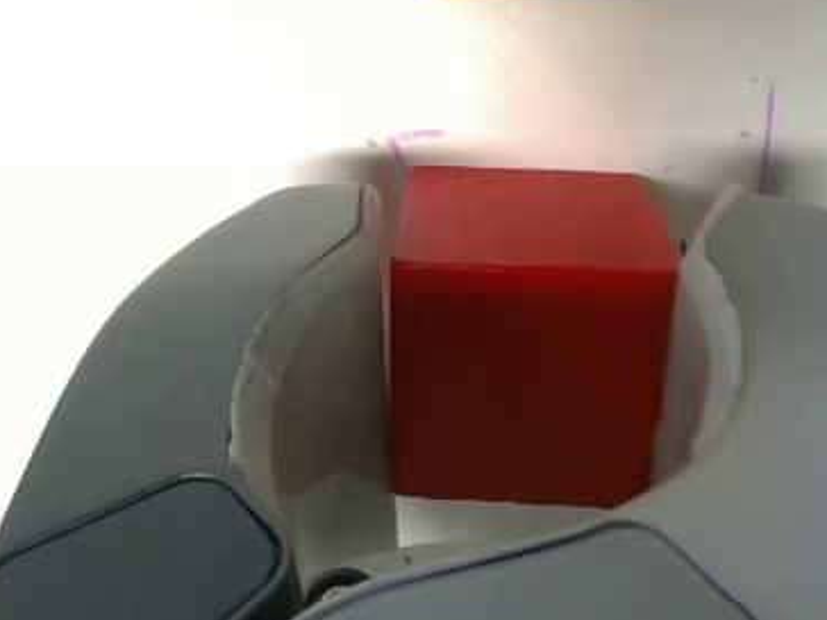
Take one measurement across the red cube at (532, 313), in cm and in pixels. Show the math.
Physical span ≈ 5.4 cm
Endpoints: (523, 503), (540, 172)
Span in the image = √((540 − 523)² + (503 − 172)²) = 331 px
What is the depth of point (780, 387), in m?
0.07
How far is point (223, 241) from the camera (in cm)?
10.7
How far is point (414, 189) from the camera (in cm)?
14.4
